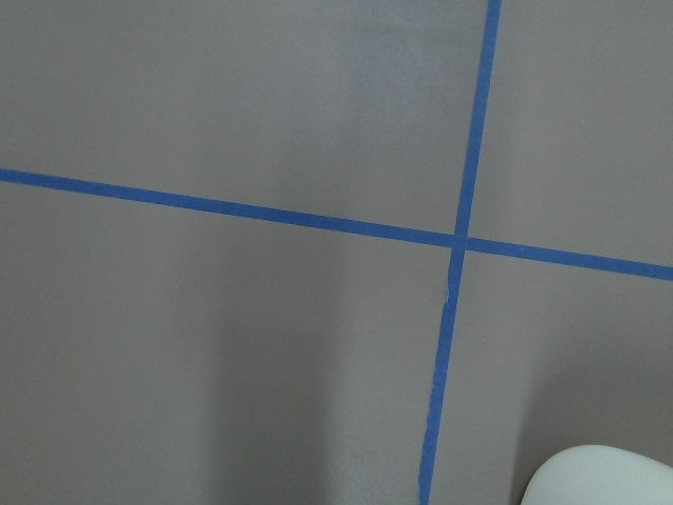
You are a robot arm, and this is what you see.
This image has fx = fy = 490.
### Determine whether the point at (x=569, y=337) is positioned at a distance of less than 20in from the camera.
Yes.

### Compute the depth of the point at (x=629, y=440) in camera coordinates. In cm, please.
Estimated at 35.4cm.

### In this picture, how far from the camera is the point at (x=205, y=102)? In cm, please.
Close to 38.3cm.

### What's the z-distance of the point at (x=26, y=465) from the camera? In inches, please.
I'd estimate 14.8in.

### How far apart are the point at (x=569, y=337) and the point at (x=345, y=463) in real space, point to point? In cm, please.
About 19.1cm.

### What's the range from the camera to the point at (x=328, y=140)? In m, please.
Somewhere near 0.376m.

